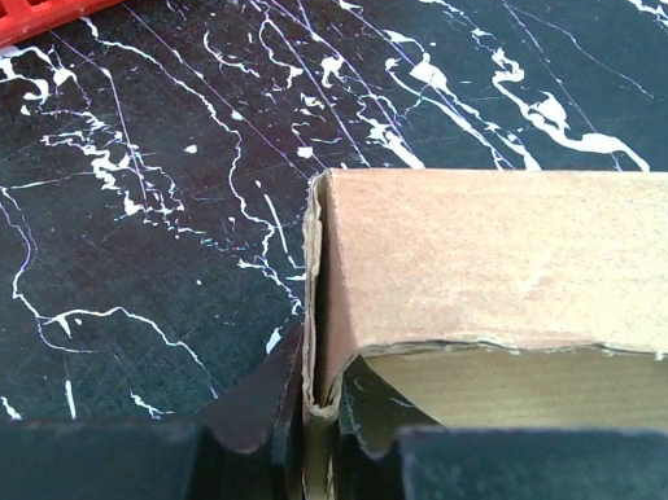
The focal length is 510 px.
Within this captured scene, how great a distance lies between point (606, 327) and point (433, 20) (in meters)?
0.238

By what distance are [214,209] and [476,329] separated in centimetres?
14.8

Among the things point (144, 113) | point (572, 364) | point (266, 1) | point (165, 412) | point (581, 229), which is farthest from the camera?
point (266, 1)

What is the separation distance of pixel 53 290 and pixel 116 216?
0.120ft

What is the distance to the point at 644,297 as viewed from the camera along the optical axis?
0.086 m

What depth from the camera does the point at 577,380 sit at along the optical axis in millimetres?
182

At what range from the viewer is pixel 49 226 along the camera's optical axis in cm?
19.3

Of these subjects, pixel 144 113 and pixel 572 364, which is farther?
pixel 144 113

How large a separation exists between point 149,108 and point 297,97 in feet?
0.219

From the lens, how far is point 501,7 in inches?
11.30

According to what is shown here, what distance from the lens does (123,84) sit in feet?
0.760

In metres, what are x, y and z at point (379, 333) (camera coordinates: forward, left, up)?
(0.075, -0.007, -0.012)

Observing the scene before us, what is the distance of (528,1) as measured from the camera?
29.1 centimetres

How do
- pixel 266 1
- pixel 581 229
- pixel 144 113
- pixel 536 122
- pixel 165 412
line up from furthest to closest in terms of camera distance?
pixel 266 1, pixel 536 122, pixel 144 113, pixel 165 412, pixel 581 229

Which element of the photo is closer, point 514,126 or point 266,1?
point 514,126

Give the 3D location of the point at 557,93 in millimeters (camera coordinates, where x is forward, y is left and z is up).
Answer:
(257, -111, 78)

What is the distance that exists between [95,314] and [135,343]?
0.019 meters

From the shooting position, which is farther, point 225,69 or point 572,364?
point 225,69

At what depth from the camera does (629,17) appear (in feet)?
0.964

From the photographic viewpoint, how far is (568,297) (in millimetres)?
84

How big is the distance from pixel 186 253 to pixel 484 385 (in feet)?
0.394

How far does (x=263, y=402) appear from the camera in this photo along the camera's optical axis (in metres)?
0.088

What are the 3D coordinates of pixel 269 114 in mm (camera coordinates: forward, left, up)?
(232, 30, 61)
